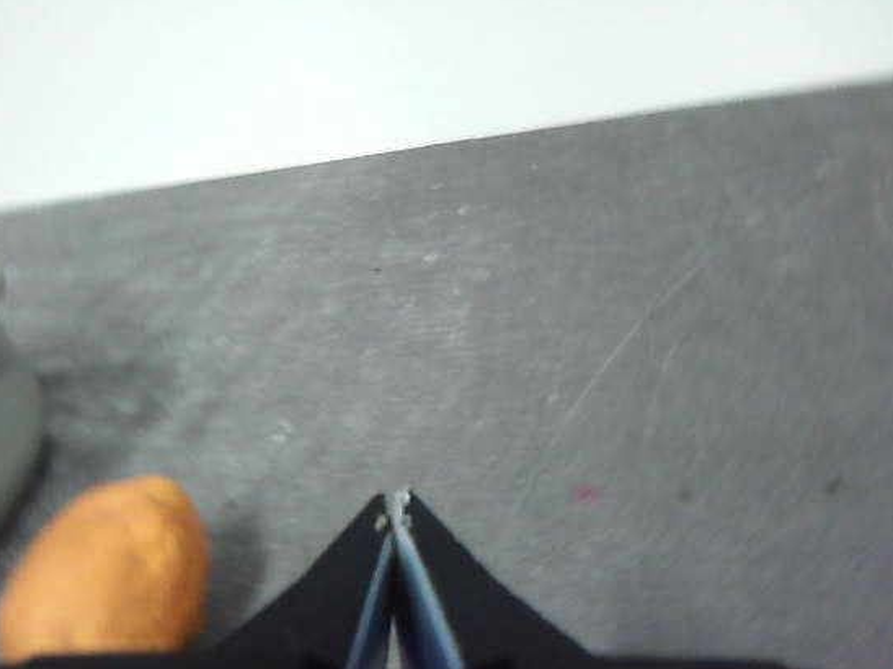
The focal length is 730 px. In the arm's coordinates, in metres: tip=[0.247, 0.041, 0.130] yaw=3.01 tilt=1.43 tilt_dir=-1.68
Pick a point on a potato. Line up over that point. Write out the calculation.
Potato: pixel (106, 573)
Going straight down, the gripper lands: below the picture
Error right in the picture ≈ -0.112 m
Error up in the picture ≈ 0.079 m
Picture right, in the arm's axes = (cos(yaw), sin(yaw)) = (cos(3.01), sin(3.01)) = (-0.991, 0.131)
Picture up, in the arm's axes = (-sin(yaw), cos(yaw)) = (-0.131, -0.991)
Move = error right · picture right + error up · picture up = -0.112 · (-0.991, 0.131) + 0.079 · (-0.131, -0.991) = (0.101, -0.093) m
Goal = tip + move = (0.247, 0.041) + (0.101, -0.093) = (0.348, -0.052) m
Length of the move = √(0.101² + (-0.093)²) = 0.137 m
Lined up to begin with (within 0.02 m)? 0.137 ≥ 0.02, so no
